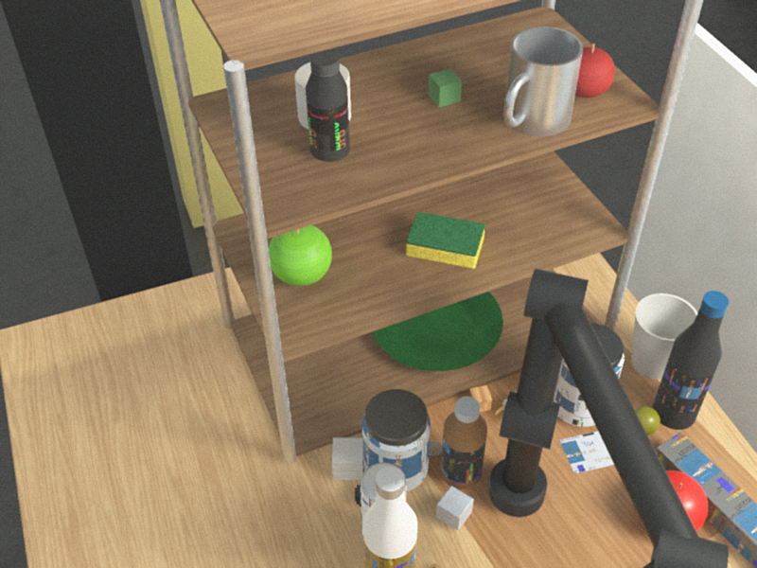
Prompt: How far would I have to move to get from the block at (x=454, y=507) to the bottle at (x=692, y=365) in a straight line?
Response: Best guess: 34.8 cm.

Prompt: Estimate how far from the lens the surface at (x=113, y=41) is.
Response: The surface at (x=113, y=41) sits about 197.1 cm away.

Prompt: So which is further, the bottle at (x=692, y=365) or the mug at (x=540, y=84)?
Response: The bottle is more distant.

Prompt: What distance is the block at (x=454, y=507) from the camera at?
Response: 116.3 cm or so.

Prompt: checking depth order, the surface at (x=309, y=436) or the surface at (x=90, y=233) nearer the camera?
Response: That would be the surface at (x=309, y=436).

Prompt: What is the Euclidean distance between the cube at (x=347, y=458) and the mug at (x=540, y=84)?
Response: It comes to 52.8 cm.

